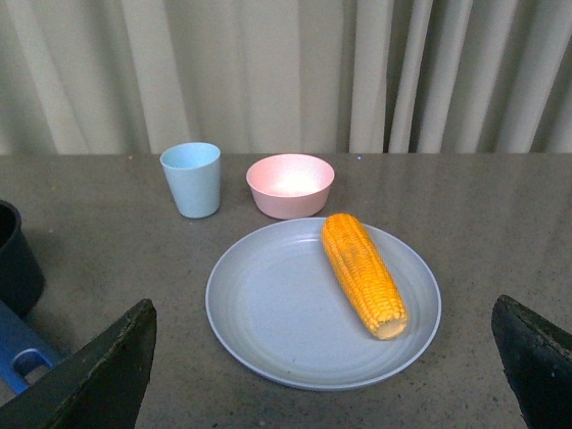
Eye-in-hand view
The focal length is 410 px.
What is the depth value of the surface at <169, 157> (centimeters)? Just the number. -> 53.9
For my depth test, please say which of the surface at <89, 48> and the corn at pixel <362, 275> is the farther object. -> surface at <89, 48>
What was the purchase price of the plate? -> The photo cannot show its price.
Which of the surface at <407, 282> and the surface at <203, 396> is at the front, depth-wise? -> surface at <203, 396>
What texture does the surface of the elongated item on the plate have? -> Bumpy, with rows of kernels
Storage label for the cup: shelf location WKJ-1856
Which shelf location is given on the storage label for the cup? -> WKJ-1856
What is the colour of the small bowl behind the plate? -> The small bowl is light pink.
